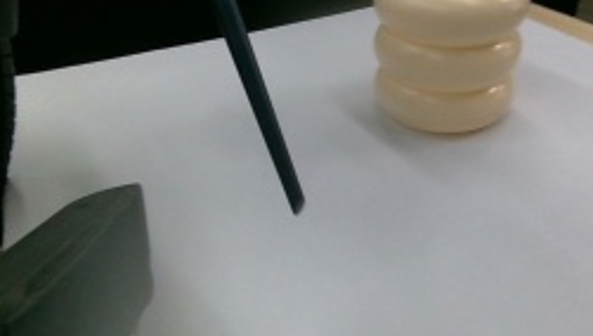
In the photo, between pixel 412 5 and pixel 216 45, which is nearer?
pixel 412 5

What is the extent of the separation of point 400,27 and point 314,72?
0.456ft

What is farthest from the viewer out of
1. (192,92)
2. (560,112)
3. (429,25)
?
(192,92)

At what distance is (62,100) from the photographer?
0.45m

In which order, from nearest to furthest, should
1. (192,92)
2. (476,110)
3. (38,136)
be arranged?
(476,110) → (38,136) → (192,92)

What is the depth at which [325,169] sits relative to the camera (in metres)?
0.34

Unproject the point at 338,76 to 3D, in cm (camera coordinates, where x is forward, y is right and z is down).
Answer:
(44.5, 3.8, -7.9)

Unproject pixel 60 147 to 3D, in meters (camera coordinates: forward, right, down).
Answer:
(0.388, -0.170, -0.015)

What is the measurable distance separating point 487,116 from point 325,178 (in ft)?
0.40

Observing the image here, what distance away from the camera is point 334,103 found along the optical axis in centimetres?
40.6

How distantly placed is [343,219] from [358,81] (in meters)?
0.18

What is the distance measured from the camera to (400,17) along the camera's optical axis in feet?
1.06

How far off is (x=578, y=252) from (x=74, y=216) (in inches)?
9.92

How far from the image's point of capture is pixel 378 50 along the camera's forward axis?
356 mm

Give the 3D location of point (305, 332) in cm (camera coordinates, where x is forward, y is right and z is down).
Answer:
(23.3, 0.5, 7.4)

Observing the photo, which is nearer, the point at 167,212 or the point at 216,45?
the point at 167,212

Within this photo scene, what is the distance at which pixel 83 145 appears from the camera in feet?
1.27

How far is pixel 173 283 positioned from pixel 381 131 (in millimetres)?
180

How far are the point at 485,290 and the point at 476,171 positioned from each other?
0.321 feet

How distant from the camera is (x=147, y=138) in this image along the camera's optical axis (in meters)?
0.39

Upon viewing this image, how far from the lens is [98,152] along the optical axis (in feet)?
1.24

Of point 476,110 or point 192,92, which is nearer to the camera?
point 476,110

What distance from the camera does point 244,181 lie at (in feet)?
1.09
